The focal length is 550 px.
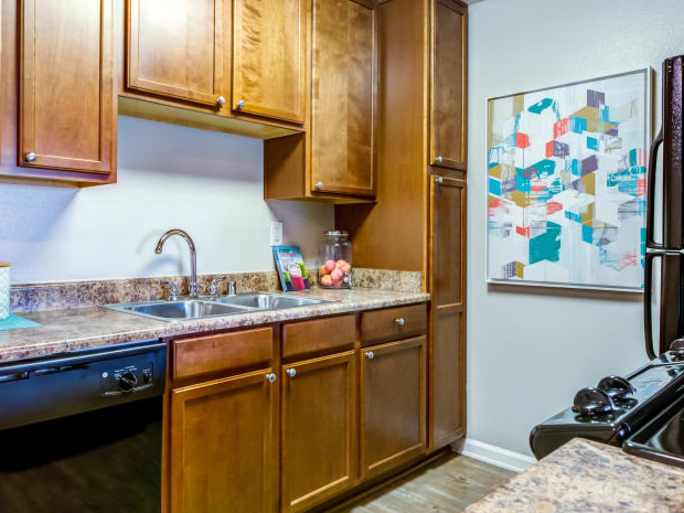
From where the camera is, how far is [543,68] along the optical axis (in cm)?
268

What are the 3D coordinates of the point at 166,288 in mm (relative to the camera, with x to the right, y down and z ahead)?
(-755, 135, 2303)

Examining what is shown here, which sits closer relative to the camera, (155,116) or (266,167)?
(155,116)

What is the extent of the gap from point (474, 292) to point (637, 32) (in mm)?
1407

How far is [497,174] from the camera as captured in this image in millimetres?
2823

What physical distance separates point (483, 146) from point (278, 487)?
1918 millimetres

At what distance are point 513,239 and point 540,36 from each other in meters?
1.00

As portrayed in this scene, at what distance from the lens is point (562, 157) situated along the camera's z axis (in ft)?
8.54

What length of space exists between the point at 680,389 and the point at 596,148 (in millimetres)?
1794

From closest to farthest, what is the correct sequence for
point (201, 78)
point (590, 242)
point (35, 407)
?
point (35, 407) → point (201, 78) → point (590, 242)

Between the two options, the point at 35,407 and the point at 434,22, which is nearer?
the point at 35,407

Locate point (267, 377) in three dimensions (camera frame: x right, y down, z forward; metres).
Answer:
(-0.27, 0.43, 1.98)

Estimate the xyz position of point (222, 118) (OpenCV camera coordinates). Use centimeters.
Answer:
(-49, -57, 219)

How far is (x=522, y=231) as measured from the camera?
2.75m

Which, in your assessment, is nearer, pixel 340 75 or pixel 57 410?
pixel 57 410

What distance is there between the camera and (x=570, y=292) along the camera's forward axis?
8.66ft

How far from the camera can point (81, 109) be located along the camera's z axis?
5.66ft

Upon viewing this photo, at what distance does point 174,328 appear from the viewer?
167 centimetres

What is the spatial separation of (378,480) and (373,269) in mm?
1018

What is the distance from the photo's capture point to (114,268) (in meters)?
2.15

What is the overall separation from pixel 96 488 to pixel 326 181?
1.58 meters

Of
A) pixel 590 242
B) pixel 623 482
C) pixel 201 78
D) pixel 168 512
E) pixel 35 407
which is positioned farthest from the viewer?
pixel 590 242

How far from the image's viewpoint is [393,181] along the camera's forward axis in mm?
2799
